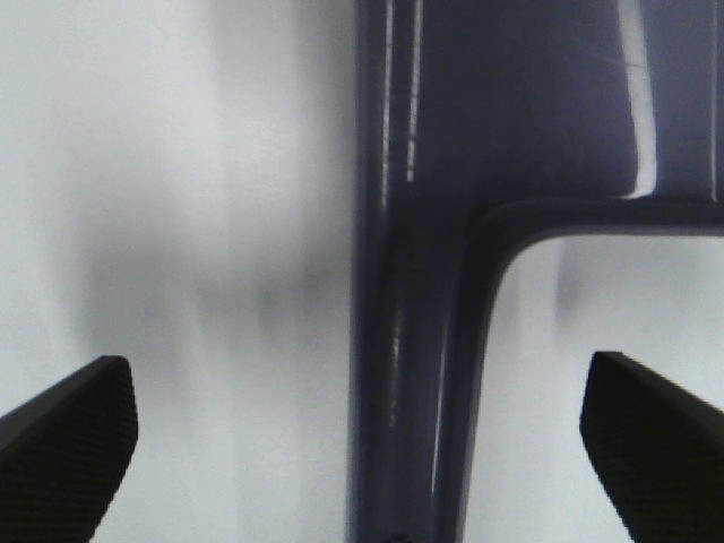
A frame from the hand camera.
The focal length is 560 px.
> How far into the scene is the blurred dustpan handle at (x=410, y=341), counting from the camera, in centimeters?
~15.8 cm
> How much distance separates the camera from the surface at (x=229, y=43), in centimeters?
~13.4 cm
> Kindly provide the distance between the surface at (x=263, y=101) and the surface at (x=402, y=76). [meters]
~0.035 m
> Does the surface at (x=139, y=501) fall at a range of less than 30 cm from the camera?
yes
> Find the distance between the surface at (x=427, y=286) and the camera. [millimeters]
~153 mm
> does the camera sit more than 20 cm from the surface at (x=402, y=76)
no
